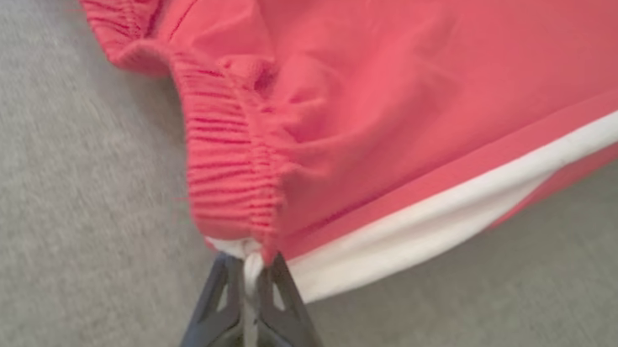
Which of point [13, 150] and point [462, 63] is the camera farther from? point [462, 63]
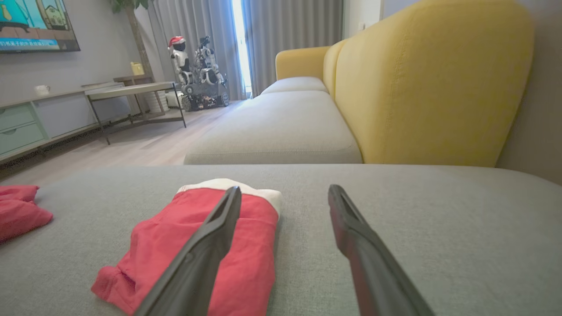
Which of point [117, 115] and point [231, 87] is the camera farther from? point [231, 87]
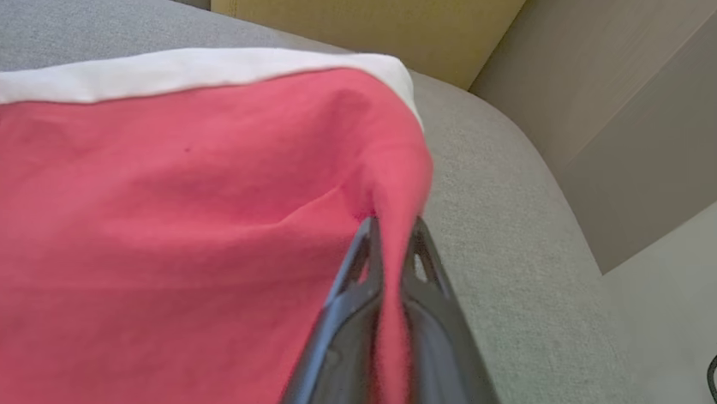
Which of point [605, 36] and point [457, 59] is the camera farther from? point [457, 59]
